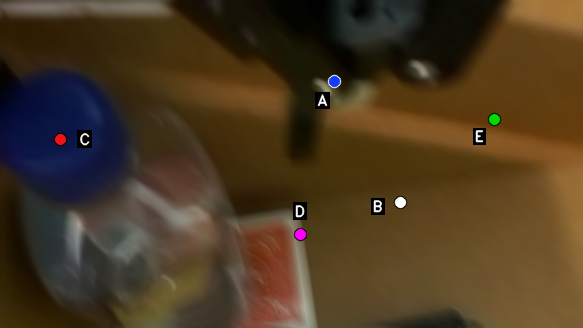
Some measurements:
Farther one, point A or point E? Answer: Point E
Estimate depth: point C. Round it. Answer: 13 cm
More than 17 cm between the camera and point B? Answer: Yes
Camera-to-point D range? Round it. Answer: 32 cm
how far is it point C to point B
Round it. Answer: 22 cm
